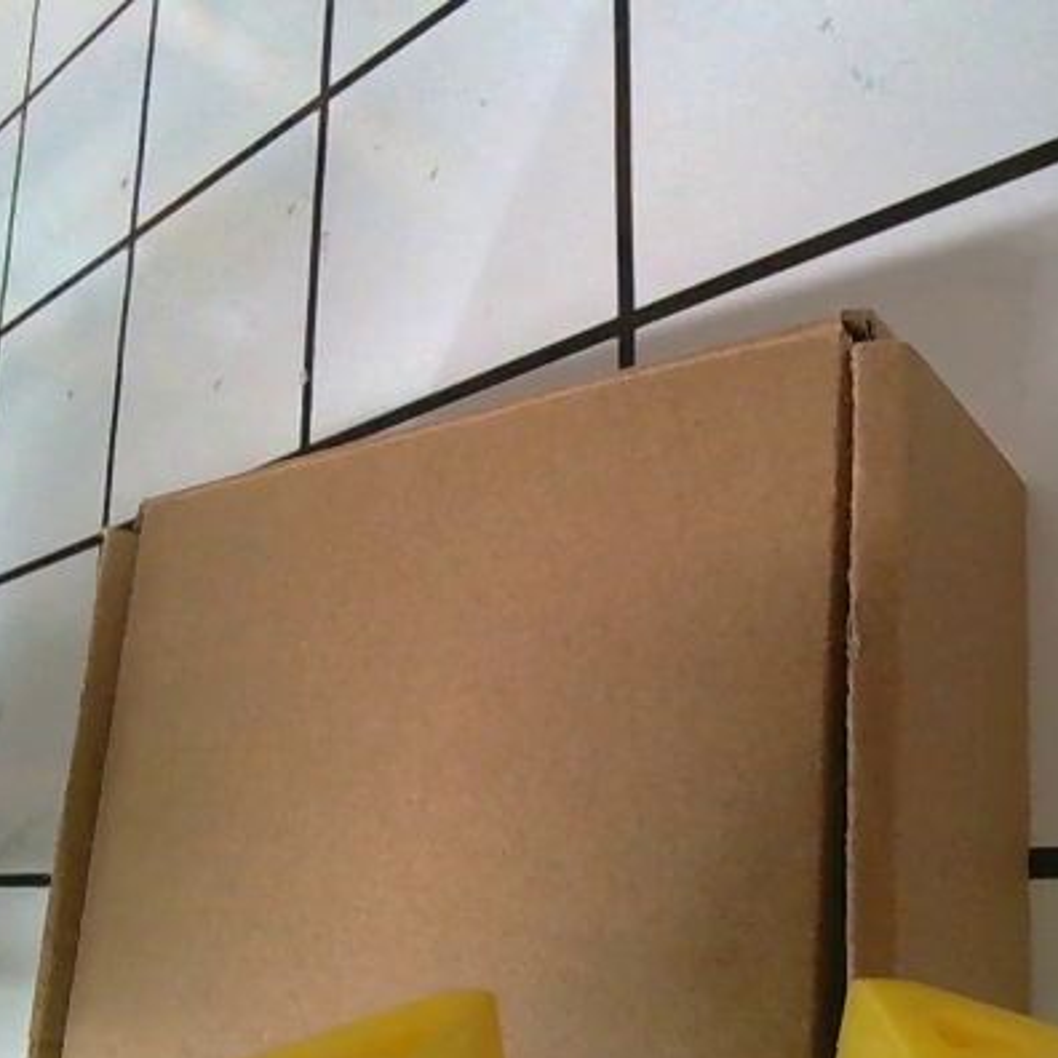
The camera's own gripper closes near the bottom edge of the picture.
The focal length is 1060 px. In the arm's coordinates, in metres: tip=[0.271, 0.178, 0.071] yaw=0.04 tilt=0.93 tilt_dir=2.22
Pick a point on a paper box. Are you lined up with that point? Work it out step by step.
Paper box: pixel (468, 805)
Going straight down, the gripper lands at: (763, 1028)
Error right in the picture ≈ -0.039 m
Error up in the picture ≈ 0.026 m
Picture right, in the arm's axes = (cos(yaw), sin(yaw)) = (cos(0.04), sin(0.04)) = (0.999, 0.040)
Picture up, in the arm's axes = (-sin(yaw), cos(yaw)) = (-0.040, 0.999)
Move = error right · picture right + error up · picture up = -0.039 · (0.999, 0.040) + 0.026 · (-0.040, 0.999) = (-0.040, 0.024) m
Goal = tip + move = (0.271, 0.178) + (-0.040, 0.024) = (0.231, 0.202) m
Distance to move = √((-0.040)² + 0.024²) = 0.047 m
Lined up (within 0.02 m)? 0.047 ≥ 0.02, so no
